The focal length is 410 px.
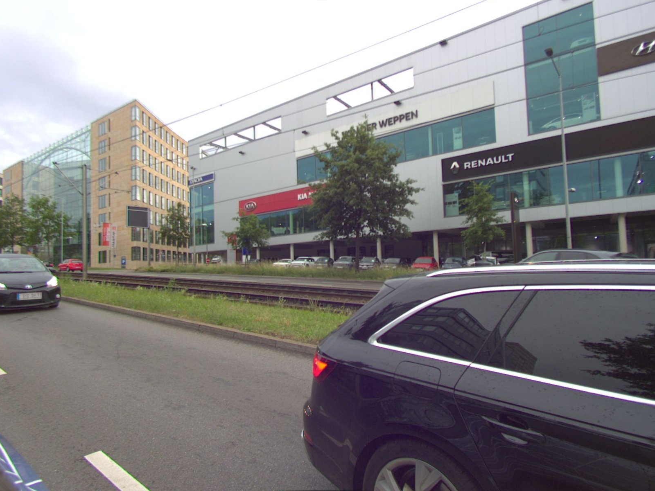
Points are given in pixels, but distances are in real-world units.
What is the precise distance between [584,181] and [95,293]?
104ft

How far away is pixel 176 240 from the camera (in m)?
44.5

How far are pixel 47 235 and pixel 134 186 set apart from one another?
1555 cm

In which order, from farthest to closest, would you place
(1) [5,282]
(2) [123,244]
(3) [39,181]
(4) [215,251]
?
(2) [123,244], (4) [215,251], (3) [39,181], (1) [5,282]

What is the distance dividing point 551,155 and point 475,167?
5676 millimetres

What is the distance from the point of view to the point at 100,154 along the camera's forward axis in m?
78.8

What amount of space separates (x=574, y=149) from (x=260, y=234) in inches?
1034

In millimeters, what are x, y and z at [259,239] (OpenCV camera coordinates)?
(-6149, -525, 37023)

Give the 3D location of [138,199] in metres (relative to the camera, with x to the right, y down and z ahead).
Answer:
(-33.20, -7.89, 71.32)

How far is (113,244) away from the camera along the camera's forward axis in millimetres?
68519

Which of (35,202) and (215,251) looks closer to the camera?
(215,251)

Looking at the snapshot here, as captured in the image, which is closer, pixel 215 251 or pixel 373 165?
pixel 373 165

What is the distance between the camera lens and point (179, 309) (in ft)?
32.2

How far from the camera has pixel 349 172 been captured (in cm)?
2834

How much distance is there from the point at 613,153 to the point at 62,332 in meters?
33.6

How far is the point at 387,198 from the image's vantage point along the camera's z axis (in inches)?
1116

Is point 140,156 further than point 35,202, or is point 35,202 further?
point 140,156

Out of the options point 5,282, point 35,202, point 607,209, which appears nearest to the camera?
point 5,282

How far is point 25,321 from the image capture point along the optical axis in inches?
365

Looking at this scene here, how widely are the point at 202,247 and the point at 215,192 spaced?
26.3ft

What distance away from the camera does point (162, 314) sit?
9.14m

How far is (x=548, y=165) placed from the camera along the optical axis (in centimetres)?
3130

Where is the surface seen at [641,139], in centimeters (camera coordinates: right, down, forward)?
(2114, -696, 2768)
